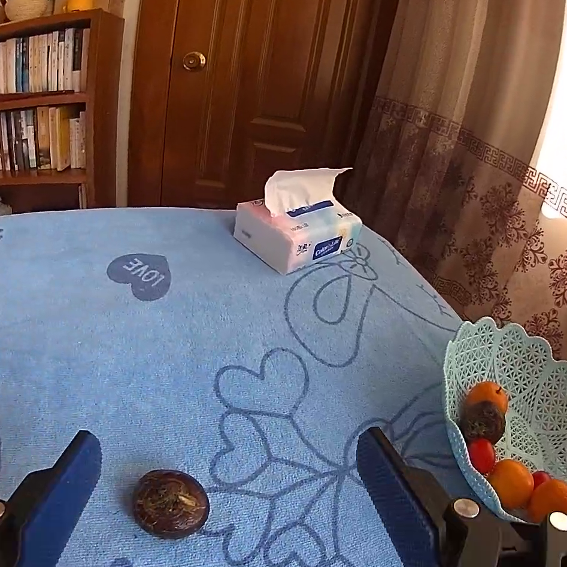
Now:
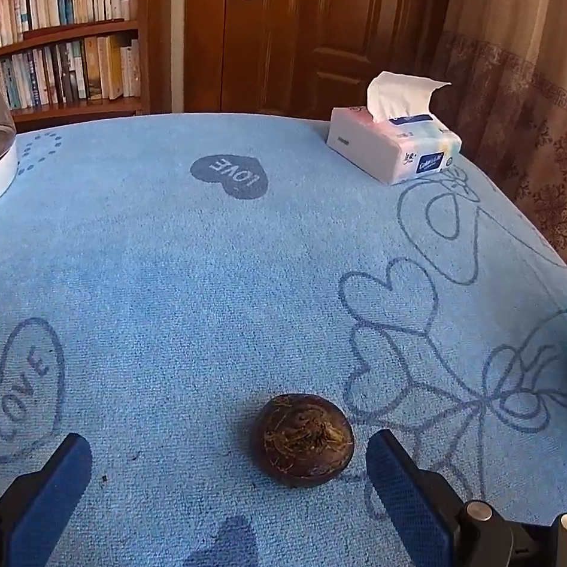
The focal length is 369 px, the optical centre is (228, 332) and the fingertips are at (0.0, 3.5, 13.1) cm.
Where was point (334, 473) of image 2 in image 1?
[194, 529]
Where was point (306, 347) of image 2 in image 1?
[182, 432]
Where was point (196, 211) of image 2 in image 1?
[105, 313]
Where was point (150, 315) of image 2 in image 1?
[63, 405]
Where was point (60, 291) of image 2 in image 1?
out of view
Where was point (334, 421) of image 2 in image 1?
[191, 491]
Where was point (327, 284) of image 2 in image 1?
[205, 377]
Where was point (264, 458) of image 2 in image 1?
[138, 516]
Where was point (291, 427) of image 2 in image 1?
[155, 495]
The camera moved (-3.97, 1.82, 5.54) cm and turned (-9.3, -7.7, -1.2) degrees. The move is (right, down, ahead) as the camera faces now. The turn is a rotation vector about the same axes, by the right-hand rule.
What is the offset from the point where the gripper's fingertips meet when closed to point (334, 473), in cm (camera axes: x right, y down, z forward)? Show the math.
Same point in image 1: (194, 529)
Lens distortion: too large to triangulate
Depth ~ 13.6 cm
Right of the camera ~ 4.2 cm
Down from the camera ~ 5.6 cm
From the fingertips = (right, down, depth) - fingertips = (4.2, 5.6, 13.6) - (0.0, 3.5, 13.1) = (4.2, 2.1, 0.5) cm
Would the fingertips close on that exact spot? no
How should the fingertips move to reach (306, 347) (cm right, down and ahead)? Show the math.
Same point in image 1: (182, 432)
Lens distortion: small
Without the rotation = (182, 432) rotated by (9.3, 7.7, 1.2) degrees = (231, 369)
Parallax in x = 231 - 306 = -75 px
Pixels from centre = 231 - 228 = 3 px
Depth = (focal length * move right - pixels from centre * move ahead) / parallax = (369 * (-3.97) - 3 * 5.54) / (-75) = (-1464.93 - 16.62) / (-75) = -1481.55 / (-75) = 19.8 cm
Right of the camera = (x - centre x) * depth / focal length = (306 - 228) * 19.8 / 369 = 4.2 cm
Down from the camera = (y - centre y) * depth / focal length = (347 - 332) * 19.8 / 369 = 0.8 cm
From the fingertips = (right, down, depth) - fingertips = (4.2, 0.8, 19.8) - (0.0, 3.5, 13.1) = (4.2, -2.7, 6.7) cm
Would the fingertips close on that exact spot? no
